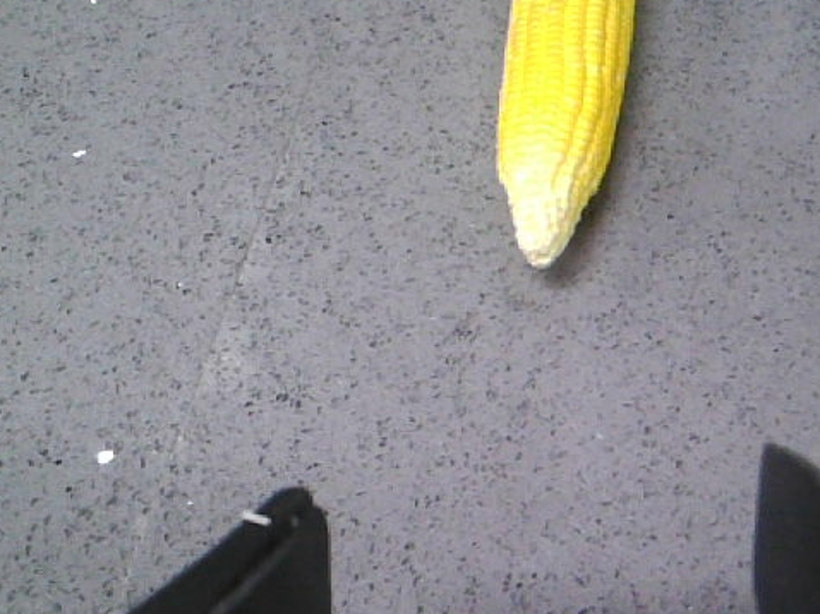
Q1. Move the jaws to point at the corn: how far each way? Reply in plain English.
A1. You'd go 0.9 cm right and 5.6 cm up.

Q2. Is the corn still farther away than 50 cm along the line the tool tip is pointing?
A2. nope

